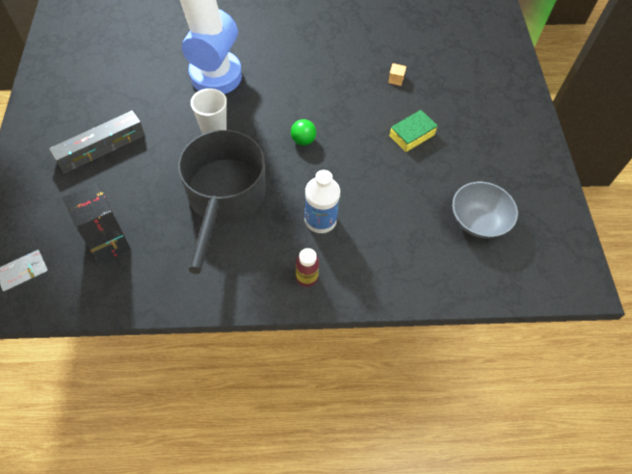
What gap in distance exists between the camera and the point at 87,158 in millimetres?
1226

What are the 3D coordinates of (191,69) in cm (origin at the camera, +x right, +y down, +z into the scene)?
(-29.3, -39.3, 133.7)

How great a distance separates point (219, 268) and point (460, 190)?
515 mm

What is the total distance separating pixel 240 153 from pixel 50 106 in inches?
18.68

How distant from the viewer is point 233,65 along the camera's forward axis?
134.8 centimetres

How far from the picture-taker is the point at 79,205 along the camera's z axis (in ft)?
3.336

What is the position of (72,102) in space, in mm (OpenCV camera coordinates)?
(-564, -312, 1321)

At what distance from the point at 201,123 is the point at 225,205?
0.217m

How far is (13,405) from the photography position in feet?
6.136

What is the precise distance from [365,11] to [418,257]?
745 millimetres

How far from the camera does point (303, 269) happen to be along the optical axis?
1.048 m

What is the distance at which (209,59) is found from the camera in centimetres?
125.6

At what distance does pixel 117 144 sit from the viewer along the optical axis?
4.096 ft

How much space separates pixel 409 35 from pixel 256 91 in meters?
0.437

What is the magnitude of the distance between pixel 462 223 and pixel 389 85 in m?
0.413

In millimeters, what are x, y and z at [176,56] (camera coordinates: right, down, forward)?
(-344, -447, 1407)

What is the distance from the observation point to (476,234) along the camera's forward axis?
112.6cm

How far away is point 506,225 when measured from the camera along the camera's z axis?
1.161m
